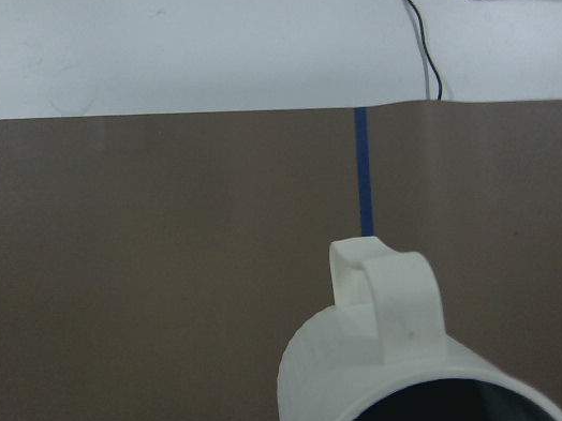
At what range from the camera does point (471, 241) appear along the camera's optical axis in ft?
1.37

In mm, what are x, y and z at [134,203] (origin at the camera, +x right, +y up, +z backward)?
(-130, 7, -436)

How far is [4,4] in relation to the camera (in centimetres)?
59.5

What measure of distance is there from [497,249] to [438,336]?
319 mm

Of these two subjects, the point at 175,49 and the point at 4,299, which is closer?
the point at 4,299

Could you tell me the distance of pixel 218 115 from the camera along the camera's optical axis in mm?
446

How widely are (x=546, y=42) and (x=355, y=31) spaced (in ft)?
0.67

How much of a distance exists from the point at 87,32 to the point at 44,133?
0.19m

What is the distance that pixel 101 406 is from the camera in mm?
409

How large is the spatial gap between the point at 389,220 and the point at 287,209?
0.281ft

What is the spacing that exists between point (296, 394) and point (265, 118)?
319 millimetres

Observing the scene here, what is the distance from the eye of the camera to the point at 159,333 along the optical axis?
0.42 metres

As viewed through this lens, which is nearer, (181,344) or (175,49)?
(181,344)

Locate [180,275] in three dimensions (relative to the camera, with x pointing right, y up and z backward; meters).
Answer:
(-0.086, -0.056, -0.424)

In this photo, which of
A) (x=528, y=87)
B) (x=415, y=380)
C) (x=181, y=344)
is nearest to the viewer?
(x=415, y=380)

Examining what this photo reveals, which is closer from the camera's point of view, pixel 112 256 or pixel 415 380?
pixel 415 380

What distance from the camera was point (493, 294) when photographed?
41.0cm

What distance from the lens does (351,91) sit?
1.815 ft

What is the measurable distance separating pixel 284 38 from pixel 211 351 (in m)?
0.36

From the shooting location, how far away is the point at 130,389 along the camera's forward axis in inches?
16.16

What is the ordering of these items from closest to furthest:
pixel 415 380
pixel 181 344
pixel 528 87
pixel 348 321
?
pixel 415 380
pixel 348 321
pixel 181 344
pixel 528 87

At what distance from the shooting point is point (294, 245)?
42.3 centimetres

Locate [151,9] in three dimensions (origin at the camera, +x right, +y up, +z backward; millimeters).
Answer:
(-153, 238, -584)
